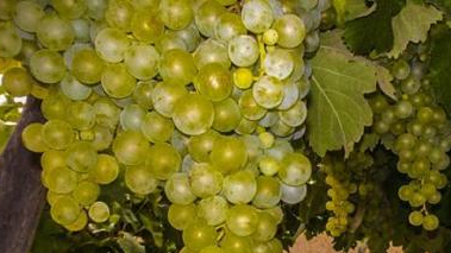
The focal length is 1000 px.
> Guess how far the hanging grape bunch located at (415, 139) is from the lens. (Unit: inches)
Approx. 49.7 inches
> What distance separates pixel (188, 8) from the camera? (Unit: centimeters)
Approx. 100.6 centimeters
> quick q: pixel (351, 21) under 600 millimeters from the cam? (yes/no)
No
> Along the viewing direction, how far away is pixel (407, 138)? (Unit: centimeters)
Approx. 126.1 centimeters
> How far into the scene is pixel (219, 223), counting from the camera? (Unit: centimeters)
Approx. 101.2 centimeters
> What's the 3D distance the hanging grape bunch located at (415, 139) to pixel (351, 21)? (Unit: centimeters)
Approx. 22.3 centimeters
